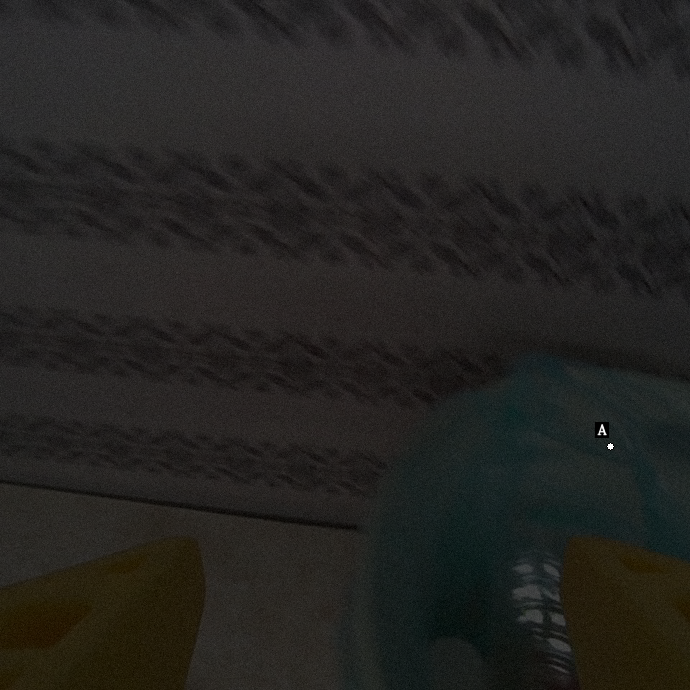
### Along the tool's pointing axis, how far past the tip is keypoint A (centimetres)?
20.5 cm

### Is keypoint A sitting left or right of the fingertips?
right

